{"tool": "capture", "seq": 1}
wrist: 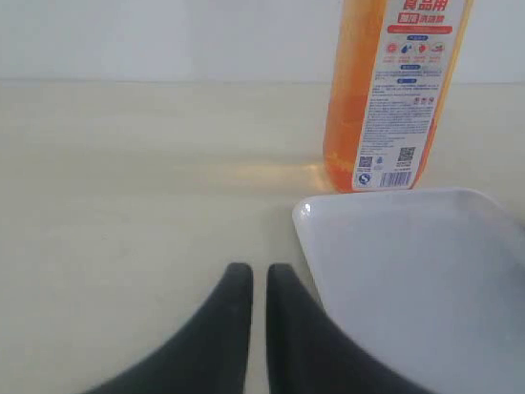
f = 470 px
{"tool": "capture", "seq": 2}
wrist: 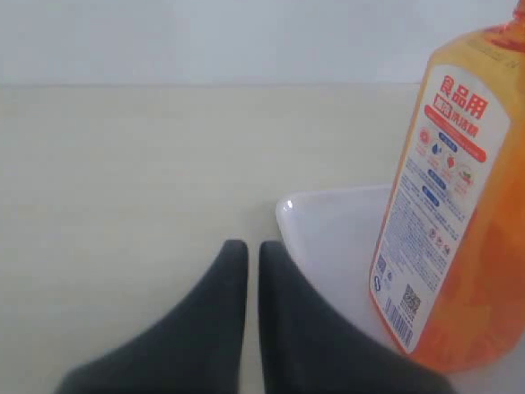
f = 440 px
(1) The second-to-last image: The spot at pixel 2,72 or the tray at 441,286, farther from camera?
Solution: The spot at pixel 2,72 is further.
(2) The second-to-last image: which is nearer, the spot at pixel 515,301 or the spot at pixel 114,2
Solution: The spot at pixel 515,301, it seems.
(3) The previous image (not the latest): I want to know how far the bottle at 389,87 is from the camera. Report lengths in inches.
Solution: Somewhere near 14.1 inches.
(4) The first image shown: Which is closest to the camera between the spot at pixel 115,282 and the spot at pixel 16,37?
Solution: The closer one is the spot at pixel 115,282.
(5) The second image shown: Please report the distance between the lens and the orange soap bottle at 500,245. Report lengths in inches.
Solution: Somewhere near 8.6 inches.
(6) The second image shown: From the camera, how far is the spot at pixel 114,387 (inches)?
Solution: I'd say 2.1 inches.
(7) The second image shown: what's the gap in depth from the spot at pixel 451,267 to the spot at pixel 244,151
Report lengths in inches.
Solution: The spot at pixel 244,151 is farther by 10.6 inches.
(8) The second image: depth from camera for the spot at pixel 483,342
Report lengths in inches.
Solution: 11.2 inches.
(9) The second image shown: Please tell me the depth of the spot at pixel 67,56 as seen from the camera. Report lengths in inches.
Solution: 24.0 inches or so.
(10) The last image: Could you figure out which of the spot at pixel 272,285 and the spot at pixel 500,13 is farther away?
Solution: That's the spot at pixel 500,13.
